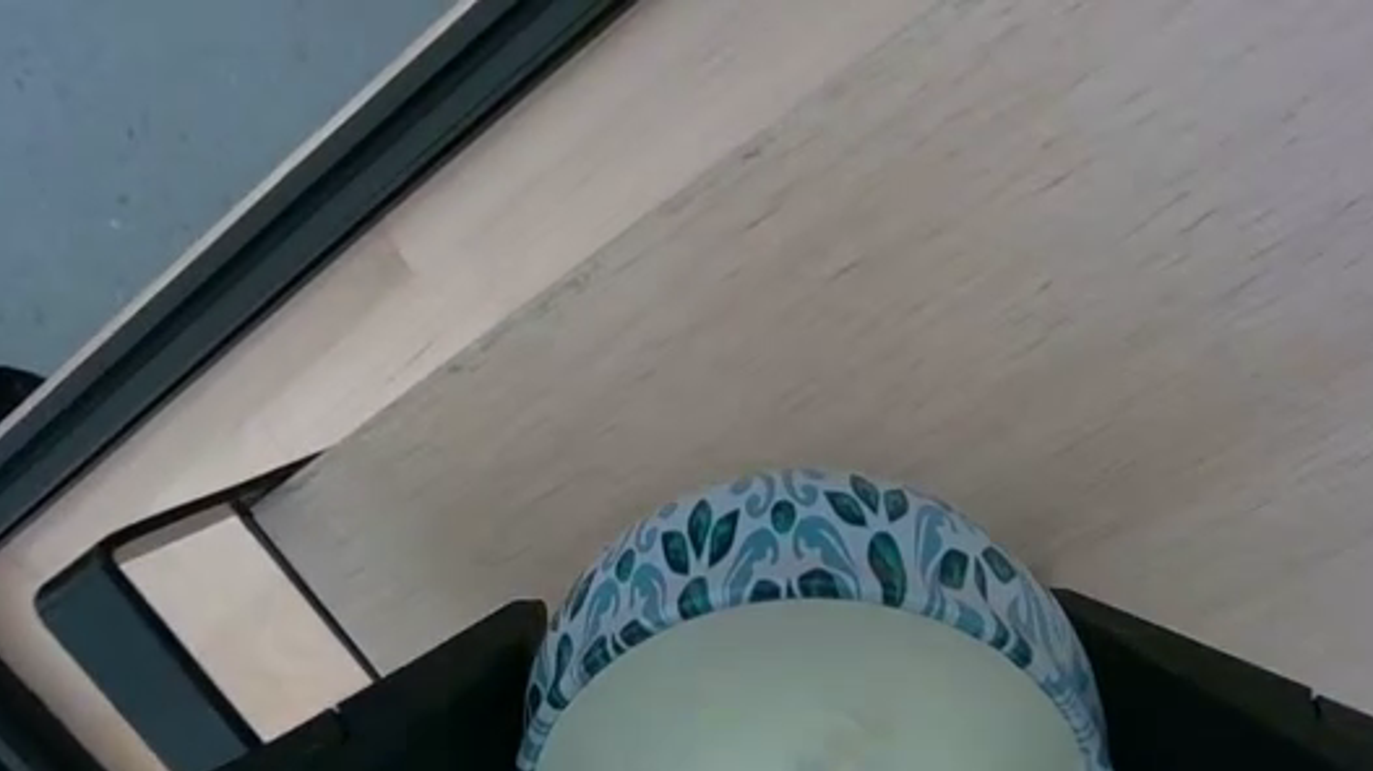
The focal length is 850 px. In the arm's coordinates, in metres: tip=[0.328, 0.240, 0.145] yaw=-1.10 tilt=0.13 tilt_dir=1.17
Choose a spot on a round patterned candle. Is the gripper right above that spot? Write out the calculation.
Round patterned candle: pixel (816, 764)
Where the gripper would land: (782, 624)
Offset right in the image: about 0.004 m
Offset up in the image: about -0.002 m
Image right, in the arm's axes = (cos(yaw), sin(yaw)) = (cos(-1.10), sin(-1.10)) = (0.454, -0.891)
Image up, in the arm's axes = (-sin(yaw), cos(yaw)) = (0.891, 0.454)
Move = offset right * image right + offset up * image up = 0.004 * (0.454, -0.891) + (-0.002) * (0.891, 0.454) = (0.000, -0.004) m
Goal = tip + move = (0.328, 0.240) + (0.000, -0.004) = (0.328, 0.236) m
Distance to move = sqrt(0.000^2 + (-0.004)^2) = 0.004 m
Lined up (within 0.02 m)? 0.004 < 0.02, so yes
